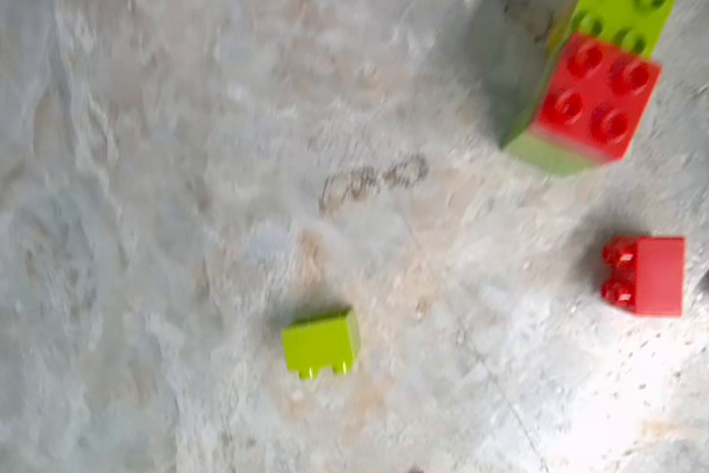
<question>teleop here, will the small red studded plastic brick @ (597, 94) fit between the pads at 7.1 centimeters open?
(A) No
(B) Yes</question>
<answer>B</answer>
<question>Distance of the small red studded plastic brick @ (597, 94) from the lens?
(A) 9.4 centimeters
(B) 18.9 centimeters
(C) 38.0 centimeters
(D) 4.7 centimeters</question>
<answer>B</answer>
